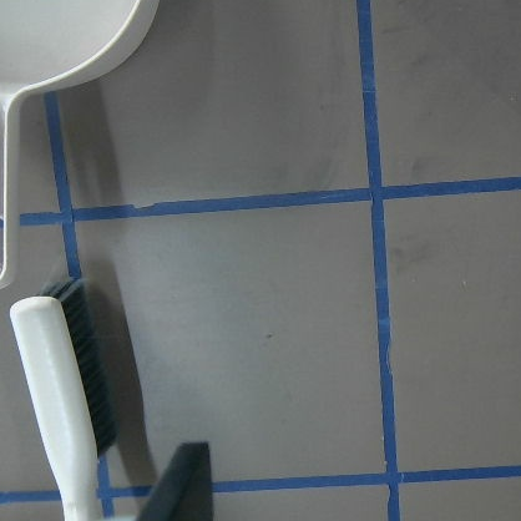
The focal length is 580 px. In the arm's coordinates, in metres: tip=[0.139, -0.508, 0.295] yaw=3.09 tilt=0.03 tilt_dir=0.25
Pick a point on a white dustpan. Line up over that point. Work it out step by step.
White dustpan: pixel (41, 16)
Spot straight below the gripper: (370, 276)
Offset right in the image ~ -0.242 m
Offset up in the image ~ 0.203 m
Image right, in the arm's axes = (cos(yaw), sin(yaw)) = (cos(3.09), sin(3.09)) = (-0.999, 0.052)
Image up, in the arm's axes = (-sin(yaw), cos(yaw)) = (-0.052, -0.999)
Move = offset right * image right + offset up * image up = -0.242 * (-0.999, 0.052) + 0.203 * (-0.052, -0.999) = (0.231, -0.215) m
Goal = tip + move = (0.139, -0.508) + (0.231, -0.215) = (0.370, -0.723) m
Length of the move = sqrt(0.231**2 + (-0.215)**2) = 0.316 m
Lined up already (within 0.02 m)? 0.316 >= 0.02, so no
